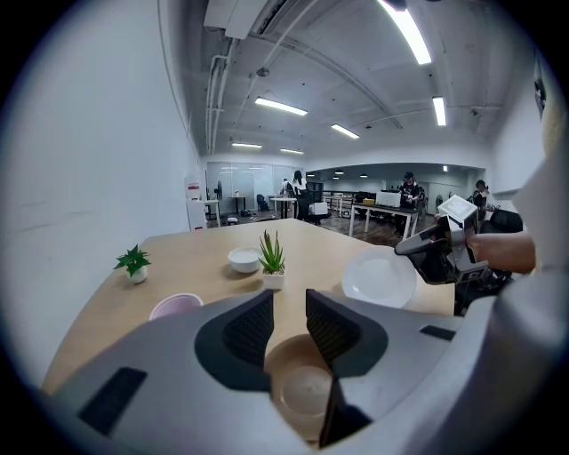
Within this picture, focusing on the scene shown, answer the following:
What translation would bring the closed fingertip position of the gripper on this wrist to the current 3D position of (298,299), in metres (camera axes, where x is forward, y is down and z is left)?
(0.149, 0.102, -0.014)

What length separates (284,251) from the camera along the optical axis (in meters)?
0.483

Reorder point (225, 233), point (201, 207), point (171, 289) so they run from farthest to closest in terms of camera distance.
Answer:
point (201, 207) > point (225, 233) > point (171, 289)

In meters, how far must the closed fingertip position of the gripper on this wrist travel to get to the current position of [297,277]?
0.241

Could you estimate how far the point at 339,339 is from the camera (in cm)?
6.1

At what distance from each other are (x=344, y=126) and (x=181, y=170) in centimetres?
511.5

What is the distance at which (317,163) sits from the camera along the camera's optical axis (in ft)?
18.760

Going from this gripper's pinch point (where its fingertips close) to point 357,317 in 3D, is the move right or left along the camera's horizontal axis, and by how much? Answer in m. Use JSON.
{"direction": "right", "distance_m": 0.029}

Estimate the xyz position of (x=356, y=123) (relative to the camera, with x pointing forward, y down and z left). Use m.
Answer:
(3.659, -3.576, -2.366)

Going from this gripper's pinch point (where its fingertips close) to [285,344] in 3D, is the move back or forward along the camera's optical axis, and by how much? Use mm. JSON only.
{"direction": "forward", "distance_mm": 35}

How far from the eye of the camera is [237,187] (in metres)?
5.283

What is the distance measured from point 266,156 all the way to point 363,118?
4.079 meters

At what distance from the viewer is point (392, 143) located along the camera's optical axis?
3375 mm

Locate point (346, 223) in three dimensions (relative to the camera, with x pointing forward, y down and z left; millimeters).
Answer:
(3954, -81, -1817)

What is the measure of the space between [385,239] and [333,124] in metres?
3.247

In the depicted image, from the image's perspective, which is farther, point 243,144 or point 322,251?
point 243,144

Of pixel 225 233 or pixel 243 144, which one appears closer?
pixel 225 233

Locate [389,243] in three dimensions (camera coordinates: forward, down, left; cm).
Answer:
(241.9, 35.9, -215.6)

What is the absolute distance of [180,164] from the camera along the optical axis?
1.664m

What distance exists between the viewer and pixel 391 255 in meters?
0.237

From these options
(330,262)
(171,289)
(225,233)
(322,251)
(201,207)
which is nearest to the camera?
(171,289)

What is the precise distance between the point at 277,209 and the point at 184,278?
5.783 m

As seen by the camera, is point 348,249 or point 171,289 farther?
point 348,249

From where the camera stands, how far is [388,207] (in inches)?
84.46

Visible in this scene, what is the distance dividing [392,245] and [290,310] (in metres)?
2.947

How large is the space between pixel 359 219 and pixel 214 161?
6.114m

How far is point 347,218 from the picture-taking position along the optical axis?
4708 millimetres
